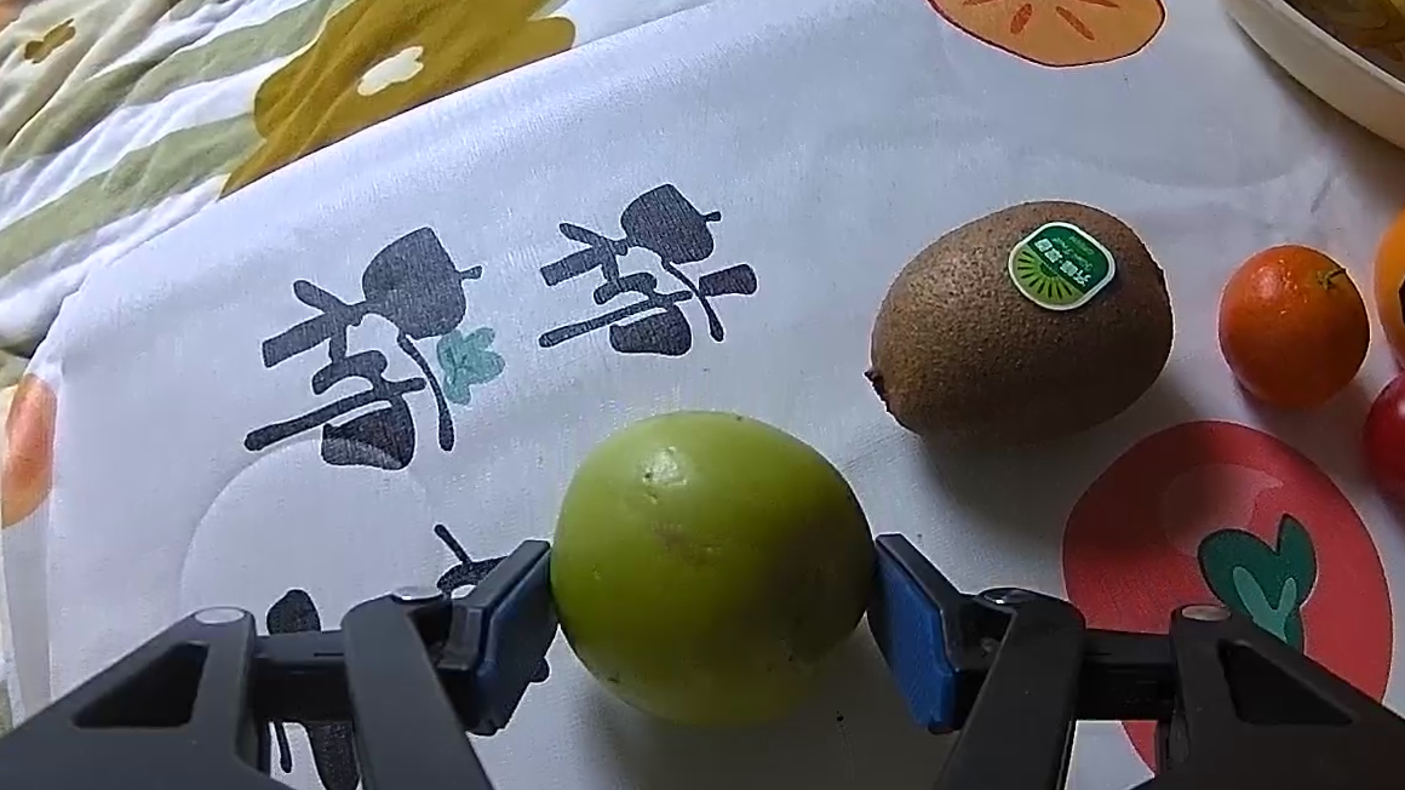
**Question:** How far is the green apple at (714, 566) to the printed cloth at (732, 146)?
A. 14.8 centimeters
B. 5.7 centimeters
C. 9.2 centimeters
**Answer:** A.

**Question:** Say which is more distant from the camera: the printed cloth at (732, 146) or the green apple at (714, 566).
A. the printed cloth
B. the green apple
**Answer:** A.

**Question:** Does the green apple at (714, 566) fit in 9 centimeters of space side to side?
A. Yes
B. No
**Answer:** A.

